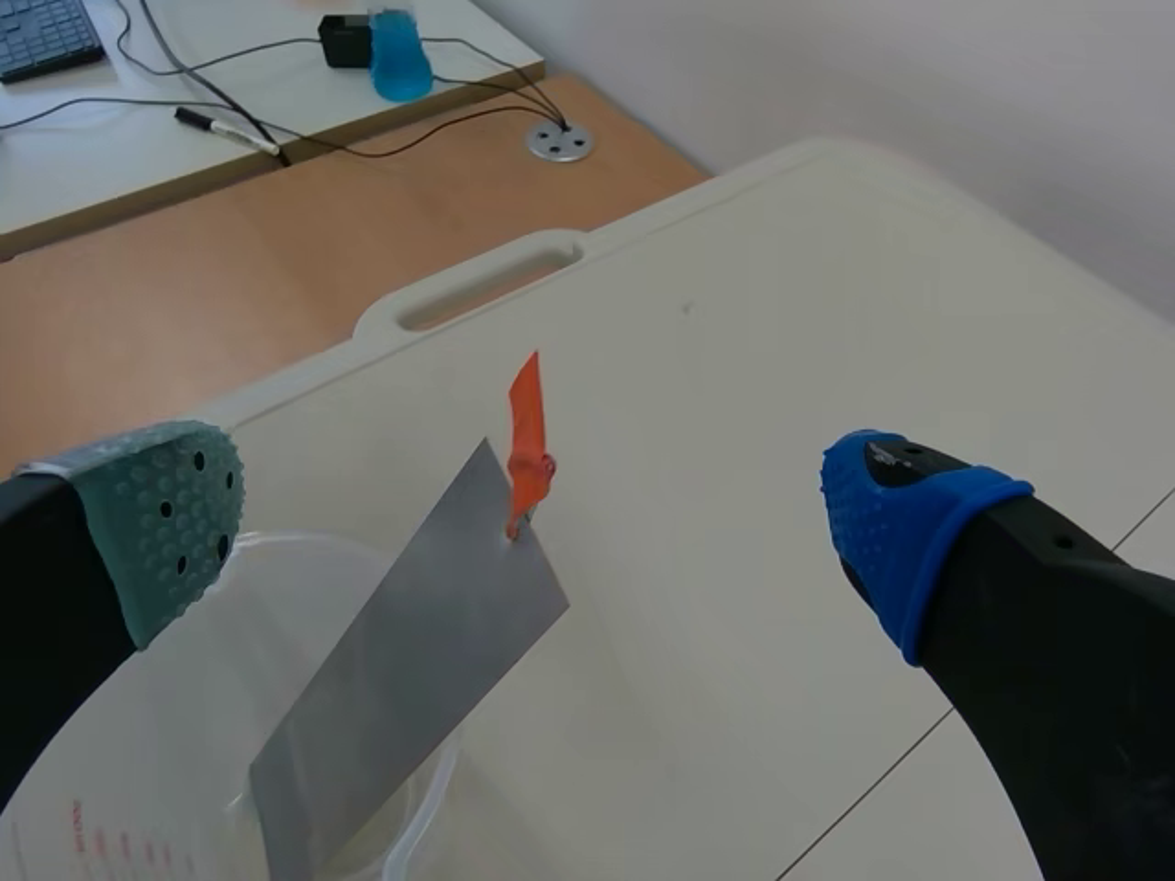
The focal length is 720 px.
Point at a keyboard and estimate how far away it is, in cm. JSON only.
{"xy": [46, 35], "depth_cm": 82.4}
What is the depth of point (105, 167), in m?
0.715
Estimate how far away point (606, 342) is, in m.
0.334
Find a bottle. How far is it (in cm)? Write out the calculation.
Pixel: (401, 72)
Edges: (371, 59), (420, 44)
Size in the image = sqrt((420 - 371)^2 + (59 - 44)^2) = 51 px
Physical size: about 5.7 cm
Depth = focal length * physical size / size in the image = 720 * 5.7 / 51 = 80.5 cm
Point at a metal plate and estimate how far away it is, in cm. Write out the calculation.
Pixel: (557, 145)
Edges: (527, 141), (593, 141)
Size in the image = 593 - 527 = 66 px
Physical size: about 7.3 cm
Depth = focal length * physical size / size in the image = 720 * 7.3 / 66 = 79.6 cm
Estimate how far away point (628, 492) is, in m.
0.290
